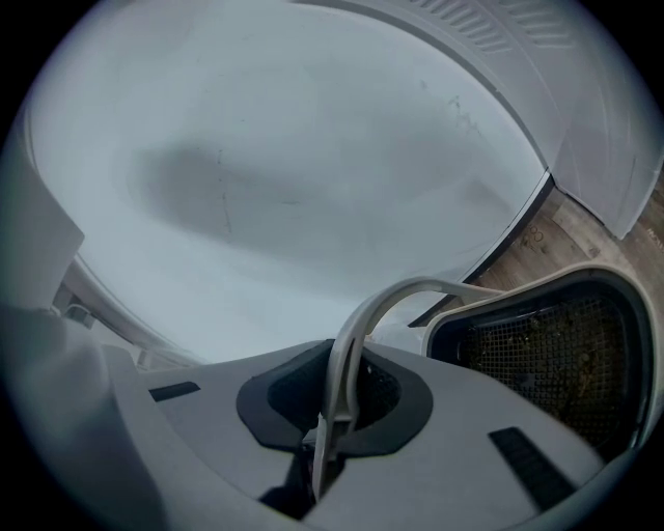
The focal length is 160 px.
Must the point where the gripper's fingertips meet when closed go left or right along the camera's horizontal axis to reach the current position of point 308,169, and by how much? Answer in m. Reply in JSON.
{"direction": "left", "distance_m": 0.040}

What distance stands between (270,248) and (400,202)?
306 mm

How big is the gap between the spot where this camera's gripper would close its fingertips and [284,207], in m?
0.258

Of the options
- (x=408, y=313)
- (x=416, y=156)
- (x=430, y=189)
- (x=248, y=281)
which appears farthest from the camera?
(x=408, y=313)

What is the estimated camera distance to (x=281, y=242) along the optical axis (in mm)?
342

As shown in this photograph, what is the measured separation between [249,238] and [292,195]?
0.143m

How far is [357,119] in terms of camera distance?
19.0 cm

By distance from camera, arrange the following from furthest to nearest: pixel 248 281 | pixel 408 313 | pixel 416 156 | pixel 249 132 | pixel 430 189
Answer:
1. pixel 408 313
2. pixel 248 281
3. pixel 430 189
4. pixel 416 156
5. pixel 249 132

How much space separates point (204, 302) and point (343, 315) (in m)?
0.552

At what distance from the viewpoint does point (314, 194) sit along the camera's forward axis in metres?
0.275

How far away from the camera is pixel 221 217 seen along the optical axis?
0.921 feet

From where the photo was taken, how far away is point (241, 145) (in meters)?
0.198

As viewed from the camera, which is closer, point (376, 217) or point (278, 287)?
point (376, 217)

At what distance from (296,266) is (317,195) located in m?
0.194

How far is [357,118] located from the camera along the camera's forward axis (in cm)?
18.9

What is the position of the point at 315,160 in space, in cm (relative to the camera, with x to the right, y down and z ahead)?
(-3.4, -17.0, 23.2)

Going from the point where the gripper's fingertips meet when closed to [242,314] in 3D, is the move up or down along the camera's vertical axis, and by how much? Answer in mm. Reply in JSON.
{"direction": "down", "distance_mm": 155}

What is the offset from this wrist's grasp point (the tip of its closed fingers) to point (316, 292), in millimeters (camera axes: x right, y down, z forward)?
(-54, 42, 381)

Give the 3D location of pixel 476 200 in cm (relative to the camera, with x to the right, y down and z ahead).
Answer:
(34.0, -15.1, 29.0)

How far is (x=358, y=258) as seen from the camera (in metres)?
0.400

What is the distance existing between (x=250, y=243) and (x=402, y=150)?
0.361 meters

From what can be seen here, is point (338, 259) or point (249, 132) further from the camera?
point (338, 259)

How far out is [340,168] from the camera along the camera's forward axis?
0.804 feet

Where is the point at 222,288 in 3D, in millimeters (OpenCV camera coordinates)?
(-369, 85, 442)

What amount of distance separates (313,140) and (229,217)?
8.79 inches

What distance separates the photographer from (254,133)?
0.189 meters

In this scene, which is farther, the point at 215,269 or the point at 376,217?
the point at 215,269
